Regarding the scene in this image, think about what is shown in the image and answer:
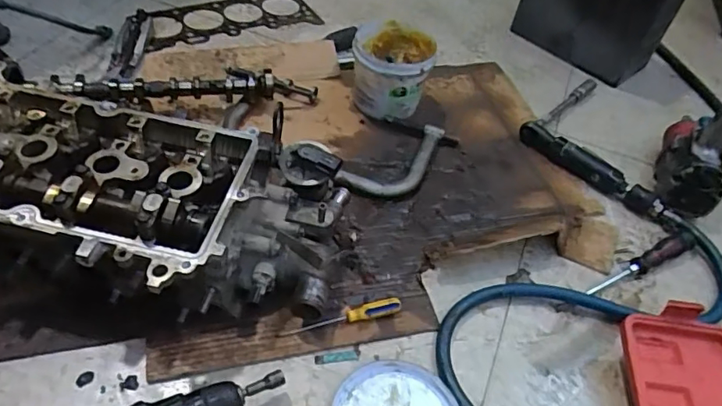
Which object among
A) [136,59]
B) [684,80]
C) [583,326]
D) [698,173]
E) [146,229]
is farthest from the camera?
[684,80]

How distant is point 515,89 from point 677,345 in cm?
50.0

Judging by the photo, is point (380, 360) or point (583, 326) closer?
point (380, 360)

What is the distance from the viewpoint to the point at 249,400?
1.647ft

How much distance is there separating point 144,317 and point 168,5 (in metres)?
0.624

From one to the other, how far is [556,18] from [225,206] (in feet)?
2.774

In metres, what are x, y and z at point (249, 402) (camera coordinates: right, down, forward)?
(-0.105, 0.187, 0.501)

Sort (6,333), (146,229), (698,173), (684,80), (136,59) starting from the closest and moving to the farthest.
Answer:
(146,229) → (6,333) → (698,173) → (136,59) → (684,80)

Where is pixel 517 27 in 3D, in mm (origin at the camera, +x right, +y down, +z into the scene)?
(324, -365, 1117)

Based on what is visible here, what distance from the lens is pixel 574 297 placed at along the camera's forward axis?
0.620m

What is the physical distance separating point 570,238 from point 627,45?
43.2cm

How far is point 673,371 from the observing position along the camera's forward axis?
0.550 metres

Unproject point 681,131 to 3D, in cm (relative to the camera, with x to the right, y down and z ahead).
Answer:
(46.4, -10.4, 78.7)

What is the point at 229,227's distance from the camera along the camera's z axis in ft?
1.713

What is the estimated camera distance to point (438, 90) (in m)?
0.899

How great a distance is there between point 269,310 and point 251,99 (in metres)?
0.329

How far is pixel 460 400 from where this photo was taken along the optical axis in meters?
0.529

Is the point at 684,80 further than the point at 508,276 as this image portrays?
Yes

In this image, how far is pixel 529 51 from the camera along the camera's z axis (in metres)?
1.005

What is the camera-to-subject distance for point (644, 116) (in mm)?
904

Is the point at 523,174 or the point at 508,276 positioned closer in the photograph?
the point at 508,276

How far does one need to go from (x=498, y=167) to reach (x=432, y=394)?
1.233 ft

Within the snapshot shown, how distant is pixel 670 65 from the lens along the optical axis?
101.9 centimetres
